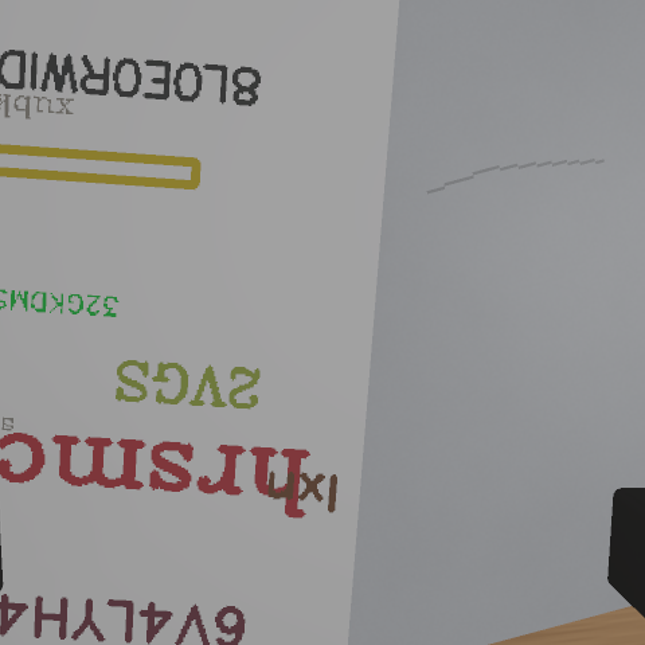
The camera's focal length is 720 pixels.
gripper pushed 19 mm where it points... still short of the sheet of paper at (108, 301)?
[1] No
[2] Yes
2

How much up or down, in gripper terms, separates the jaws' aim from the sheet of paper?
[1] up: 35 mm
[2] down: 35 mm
1

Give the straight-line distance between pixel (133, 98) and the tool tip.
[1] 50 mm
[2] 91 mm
2

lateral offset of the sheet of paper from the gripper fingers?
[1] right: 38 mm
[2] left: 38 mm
2

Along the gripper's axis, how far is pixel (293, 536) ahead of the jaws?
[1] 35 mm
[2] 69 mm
1

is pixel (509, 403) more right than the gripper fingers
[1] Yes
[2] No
1

